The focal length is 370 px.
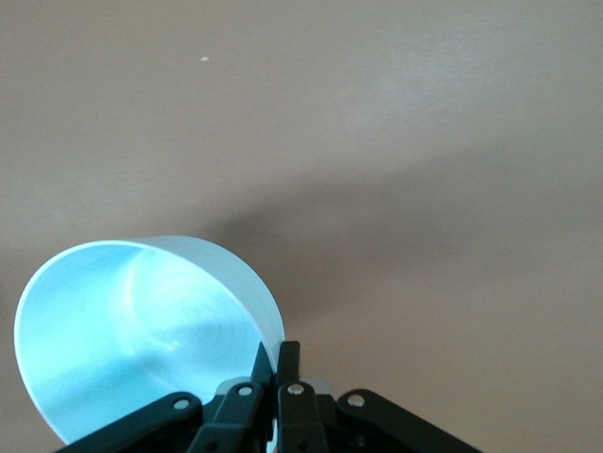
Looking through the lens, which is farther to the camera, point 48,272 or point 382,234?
point 382,234

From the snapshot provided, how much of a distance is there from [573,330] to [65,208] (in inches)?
20.45

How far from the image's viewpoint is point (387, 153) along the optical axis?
0.324 meters

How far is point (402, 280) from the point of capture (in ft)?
1.143

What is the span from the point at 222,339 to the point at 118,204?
0.822 ft

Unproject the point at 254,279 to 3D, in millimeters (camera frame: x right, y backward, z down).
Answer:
(-22, -166, 23)

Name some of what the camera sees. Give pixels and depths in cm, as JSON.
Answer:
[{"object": "light blue round plastic bowl", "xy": [141, 329], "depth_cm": 19.5}]

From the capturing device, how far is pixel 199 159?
0.350m

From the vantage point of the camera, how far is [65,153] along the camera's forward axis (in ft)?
1.211

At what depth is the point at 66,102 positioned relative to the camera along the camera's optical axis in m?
0.356

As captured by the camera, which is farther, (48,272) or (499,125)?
(499,125)

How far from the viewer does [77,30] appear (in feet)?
1.109

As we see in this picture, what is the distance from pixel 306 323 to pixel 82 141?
0.956 ft

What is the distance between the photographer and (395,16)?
29.7 cm

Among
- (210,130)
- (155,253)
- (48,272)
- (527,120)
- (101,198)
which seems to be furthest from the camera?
(101,198)

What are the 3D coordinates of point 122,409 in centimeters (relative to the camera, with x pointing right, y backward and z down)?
(-9.1, -18.1, 9.0)

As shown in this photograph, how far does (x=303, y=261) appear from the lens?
0.358m

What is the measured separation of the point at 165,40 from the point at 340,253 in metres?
0.254
